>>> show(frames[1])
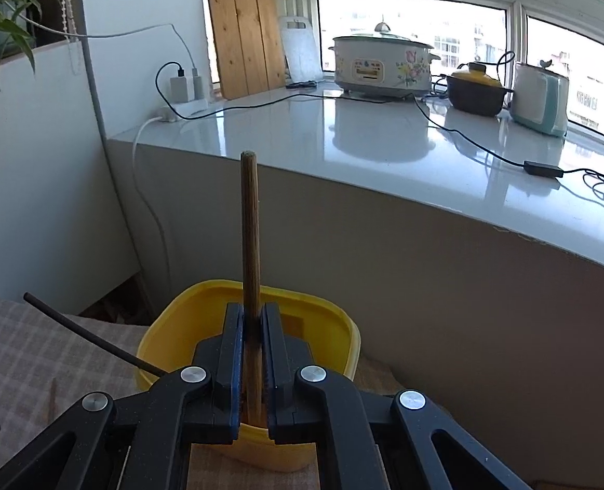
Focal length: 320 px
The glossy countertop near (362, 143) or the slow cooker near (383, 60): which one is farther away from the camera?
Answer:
slow cooker
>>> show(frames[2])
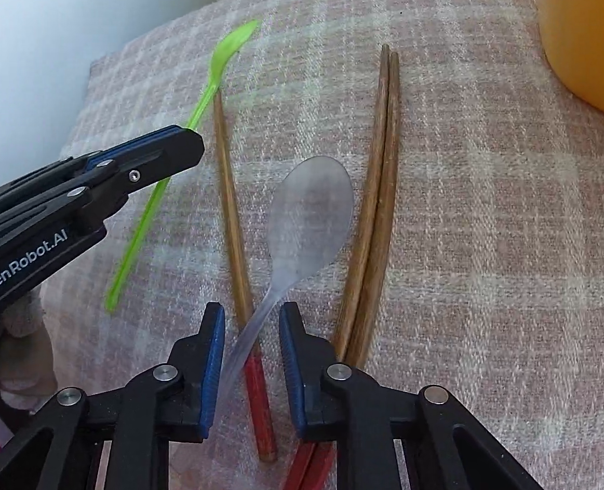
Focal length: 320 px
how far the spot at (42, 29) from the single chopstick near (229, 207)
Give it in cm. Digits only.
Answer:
35.9
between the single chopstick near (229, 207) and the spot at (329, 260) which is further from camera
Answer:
single chopstick near (229, 207)
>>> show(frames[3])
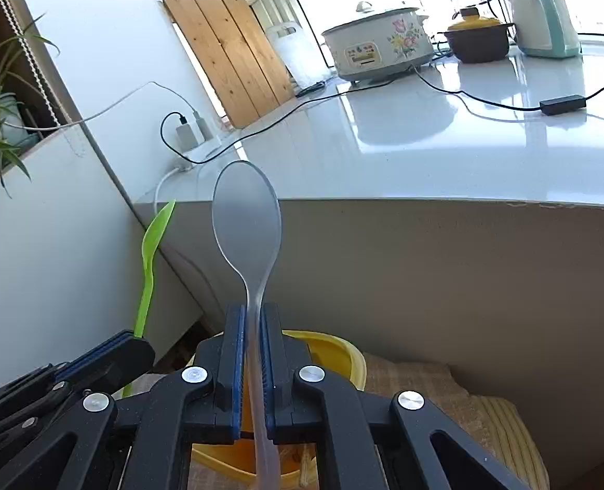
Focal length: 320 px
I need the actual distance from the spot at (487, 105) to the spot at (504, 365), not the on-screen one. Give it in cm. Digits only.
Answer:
31.0
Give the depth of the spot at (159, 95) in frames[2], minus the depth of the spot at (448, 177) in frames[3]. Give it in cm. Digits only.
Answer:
-3.2
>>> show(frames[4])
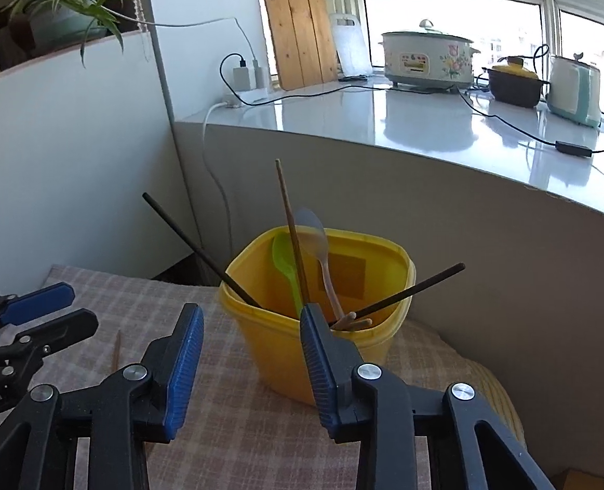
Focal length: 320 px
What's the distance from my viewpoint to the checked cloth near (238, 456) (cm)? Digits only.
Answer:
24.6
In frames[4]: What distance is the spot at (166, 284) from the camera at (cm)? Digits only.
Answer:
45.1
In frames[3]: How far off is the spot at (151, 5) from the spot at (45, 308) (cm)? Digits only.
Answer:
68.7
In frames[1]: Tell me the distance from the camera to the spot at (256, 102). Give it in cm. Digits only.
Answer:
66.7
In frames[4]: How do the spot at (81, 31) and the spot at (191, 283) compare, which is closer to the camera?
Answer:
spot at (81, 31)
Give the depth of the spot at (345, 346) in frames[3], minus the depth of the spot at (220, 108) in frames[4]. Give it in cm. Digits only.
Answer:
-42.1
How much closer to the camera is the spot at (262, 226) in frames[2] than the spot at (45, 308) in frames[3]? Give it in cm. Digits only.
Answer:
29.7
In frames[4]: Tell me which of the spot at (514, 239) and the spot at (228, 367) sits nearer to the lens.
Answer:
spot at (514, 239)
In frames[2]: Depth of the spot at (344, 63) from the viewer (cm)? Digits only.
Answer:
14.7
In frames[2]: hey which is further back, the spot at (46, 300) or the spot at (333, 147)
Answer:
spot at (46, 300)
